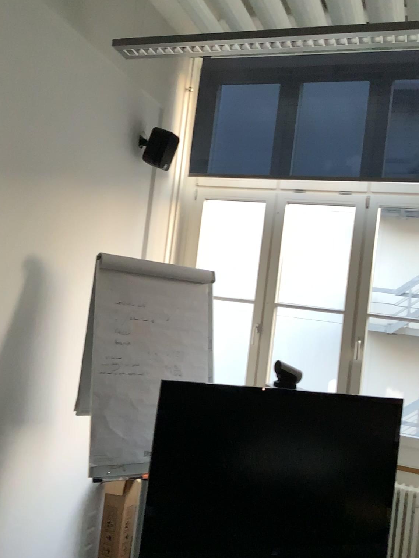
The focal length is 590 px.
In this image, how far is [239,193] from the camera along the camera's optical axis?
422 centimetres

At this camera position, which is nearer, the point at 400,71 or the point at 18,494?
the point at 18,494

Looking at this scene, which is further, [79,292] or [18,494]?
[79,292]

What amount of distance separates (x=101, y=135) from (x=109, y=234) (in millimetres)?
566

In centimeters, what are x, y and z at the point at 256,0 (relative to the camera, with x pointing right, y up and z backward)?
(25, 149, -309)

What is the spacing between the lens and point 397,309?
3.80 metres

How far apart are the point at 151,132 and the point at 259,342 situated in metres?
1.64

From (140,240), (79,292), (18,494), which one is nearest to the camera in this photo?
(18,494)

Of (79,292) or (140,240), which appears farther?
(140,240)

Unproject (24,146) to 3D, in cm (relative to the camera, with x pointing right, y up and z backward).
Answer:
(-84, 60, -264)

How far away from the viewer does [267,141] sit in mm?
4191

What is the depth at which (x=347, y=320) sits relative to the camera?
3.90 meters

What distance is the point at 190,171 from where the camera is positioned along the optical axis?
4.28 m

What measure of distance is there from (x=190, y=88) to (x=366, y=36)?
1689 mm

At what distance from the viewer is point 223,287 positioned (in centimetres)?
440

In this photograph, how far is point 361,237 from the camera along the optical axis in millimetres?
3878

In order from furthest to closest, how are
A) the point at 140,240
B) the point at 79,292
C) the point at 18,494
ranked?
the point at 140,240
the point at 79,292
the point at 18,494

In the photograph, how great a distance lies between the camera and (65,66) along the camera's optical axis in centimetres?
286

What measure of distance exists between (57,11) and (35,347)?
1611 millimetres

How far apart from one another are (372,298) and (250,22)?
187cm

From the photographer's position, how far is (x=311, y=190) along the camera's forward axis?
13.2ft

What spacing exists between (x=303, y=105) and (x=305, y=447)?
96.0 inches

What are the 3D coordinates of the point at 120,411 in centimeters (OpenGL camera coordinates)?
(-44, -65, -290)
